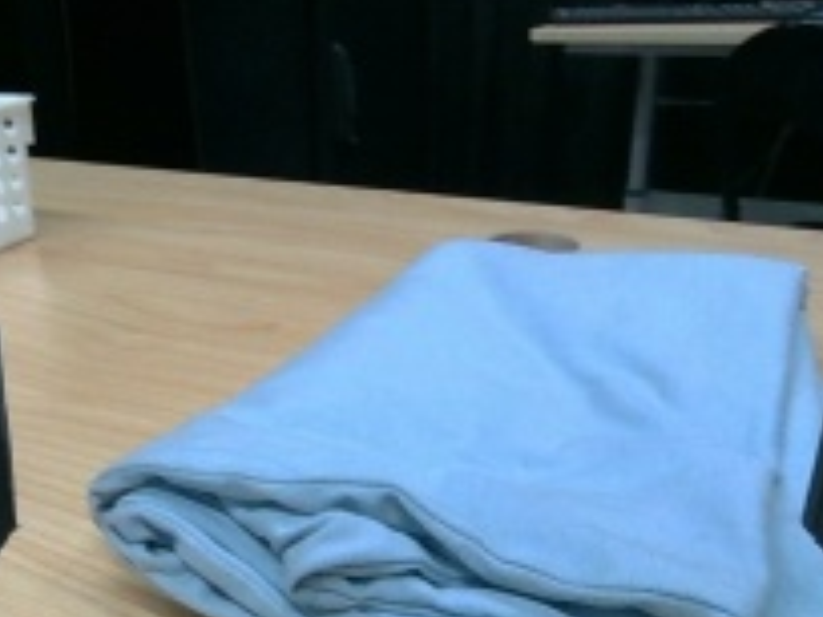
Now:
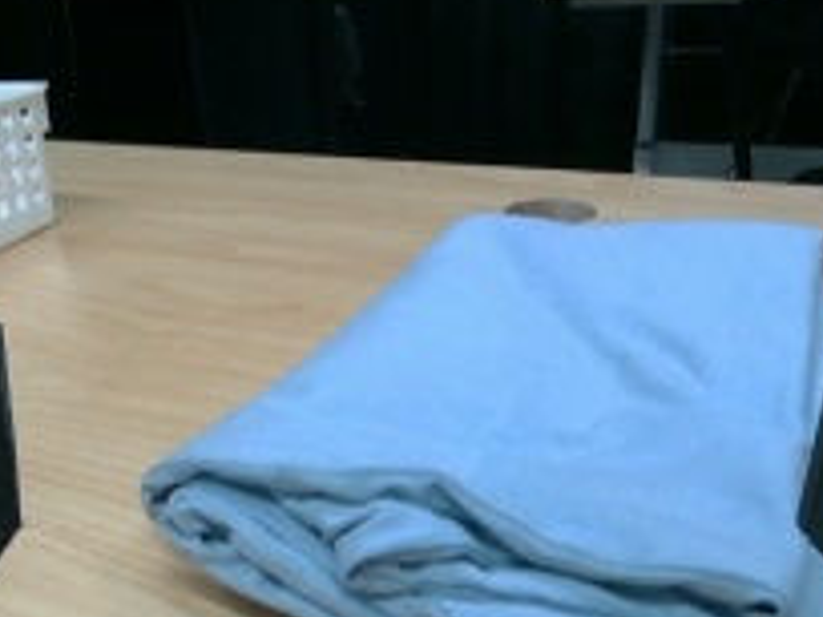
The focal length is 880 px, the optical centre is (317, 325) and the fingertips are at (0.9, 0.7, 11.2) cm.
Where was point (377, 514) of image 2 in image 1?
[326, 525]
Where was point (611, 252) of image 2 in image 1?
[589, 279]
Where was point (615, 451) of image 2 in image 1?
[581, 473]
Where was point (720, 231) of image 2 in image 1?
[699, 264]
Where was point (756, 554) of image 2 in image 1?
[718, 577]
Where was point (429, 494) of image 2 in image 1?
[383, 506]
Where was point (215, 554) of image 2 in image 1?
[160, 563]
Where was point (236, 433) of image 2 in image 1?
[189, 440]
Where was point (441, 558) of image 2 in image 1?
[392, 573]
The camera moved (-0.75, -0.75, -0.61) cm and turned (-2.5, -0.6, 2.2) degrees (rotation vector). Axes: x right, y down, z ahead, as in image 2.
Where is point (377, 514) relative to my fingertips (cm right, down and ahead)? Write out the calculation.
Same point in image 1: (326, 525)
Lens distortion: small
With the camera's turn undone = (326, 525) rotated by (2.5, 0.6, -2.2) degrees = (342, 484)
Disparity in x = 342 - 377 = -35 px
Pixels from centre = 342 - 317 = 25 px
Depth = (focal length · move right - pixels from centre · move ahead) / disparity = (880 · (-0.75) - 25 · (-0.61)) / (-35) = (-660 - (-15.25)) / (-35) = -644.75 / (-35) = 18.4 cm
Right of the camera = (x - centre x) · depth / focal length = (377 - 317) · 18.4 / 880 = 1.3 cm
Down from the camera = (y - centre y) · depth / focal length = (514 - 325) · 18.4 / 880 = 4.0 cm
Offset = (right, down, depth) - fingertips = (1.3, 4.0, 18.4) - (0.9, 0.7, 11.2) = (0.4, 3.3, 7.2) cm
Between the fingers? no
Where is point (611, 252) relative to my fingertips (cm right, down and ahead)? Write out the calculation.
Same point in image 1: (589, 279)
Lens distortion: small
With the camera's turn undone = (589, 279) rotated by (2.5, 0.6, -2.2) degrees = (597, 230)
Disparity in y = 230 - 252 = -22 px
Pixels from centre = 230 - 325 = -95 px
Depth = (focal length · move down - pixels from centre · move ahead) / disparity = (880 · (-0.75) - (-95) · (-0.61)) / (-22) = (-660 - 57.95) / (-22) = -717.95 / (-22) = 32.6 cm
Right of the camera = (x - centre x) · depth / focal length = (611 - 317) · 32.6 / 880 = 10.9 cm
Down from the camera = (y - centre y) · depth / focal length = (252 - 325) · 32.6 / 880 = -2.7 cm
Offset = (right, down, depth) - fingertips = (10.9, -2.7, 32.6) - (0.9, 0.7, 11.2) = (10.0, -3.4, 21.4) cm
Between the fingers? no
